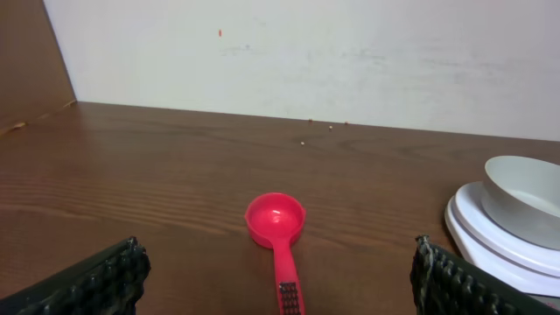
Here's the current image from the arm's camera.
Q: Is it the bowl @ (531, 184) or the scale @ (521, 262) that is farther from the gripper's fingertips?
A: the bowl
Q: Is the scoop @ (275, 214) more than 42 cm distant from the gripper fingertips along a straight line?
A: no
